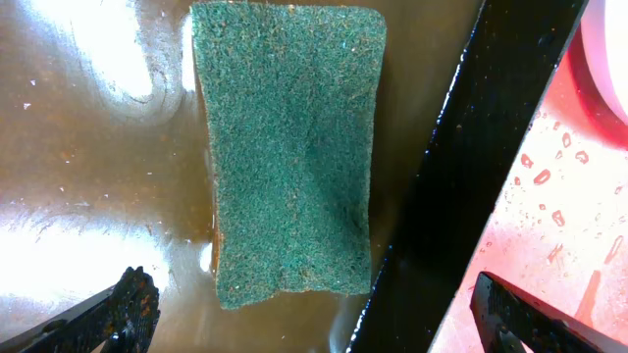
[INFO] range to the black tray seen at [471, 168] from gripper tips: 0.066m
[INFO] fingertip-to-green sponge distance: 0.051m
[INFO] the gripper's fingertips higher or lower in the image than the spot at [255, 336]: higher
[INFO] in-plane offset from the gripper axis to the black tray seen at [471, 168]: 0.053m right and 0.028m up
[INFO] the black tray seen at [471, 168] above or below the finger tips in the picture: above
